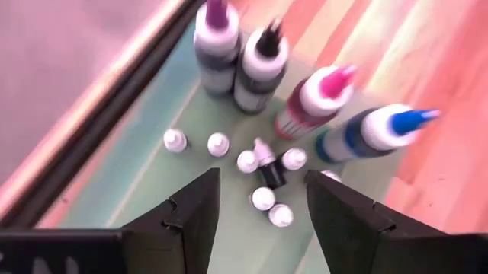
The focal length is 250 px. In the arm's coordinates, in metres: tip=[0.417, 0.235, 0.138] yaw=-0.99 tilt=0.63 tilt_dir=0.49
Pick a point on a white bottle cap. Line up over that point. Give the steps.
White bottle cap: at (280, 214)
Going straight down, the gripper lands at: (251, 194)
Offset right in the image ≈ 0.022 m
Offset up in the image ≈ -0.016 m
Image right, in the arm's axes = (cos(yaw), sin(yaw)) = (cos(-0.99), sin(-0.99)) = (0.549, -0.836)
Image up, in the arm's axes = (-sin(yaw), cos(yaw)) = (0.836, 0.549)
Move = offset right × image right + offset up × image up = 0.022 × (0.549, -0.836) + (-0.016) × (0.836, 0.549) = (-0.001, -0.027) m
Target = tip + move = (0.417, 0.235) + (-0.001, -0.027) = (0.416, 0.208) m
Length of the move = √((-0.001)² + (-0.027)²) = 0.027 m
Lined up before moving (within 0.02 m)? 0.027 ≥ 0.02, so no
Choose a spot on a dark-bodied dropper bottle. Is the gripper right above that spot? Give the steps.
Dark-bodied dropper bottle: at (261, 67)
Going straight down, the gripper lands at: (251, 194)
Offset right in the image ≈ 0.003 m
Offset up in the image ≈ 0.077 m
Image right, in the arm's axes = (cos(yaw), sin(yaw)) = (cos(-0.99), sin(-0.99)) = (0.549, -0.836)
Image up, in the arm's axes = (-sin(yaw), cos(yaw)) = (0.836, 0.549)
Move = offset right × image right + offset up × image up = 0.003 × (0.549, -0.836) + 0.077 × (0.836, 0.549) = (0.066, 0.040) m
Target = tip + move = (0.417, 0.235) + (0.066, 0.040) = (0.483, 0.275) m
Length of the move = √(0.066² + 0.040²) = 0.077 m
Lined up (within 0.02 m)? 0.077 ≥ 0.02, so no
